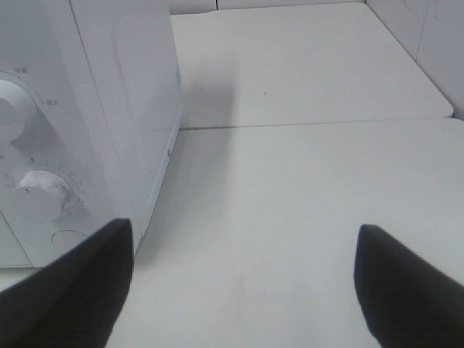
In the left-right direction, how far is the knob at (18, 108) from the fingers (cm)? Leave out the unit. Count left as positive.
14.0

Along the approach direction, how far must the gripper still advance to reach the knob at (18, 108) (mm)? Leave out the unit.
138

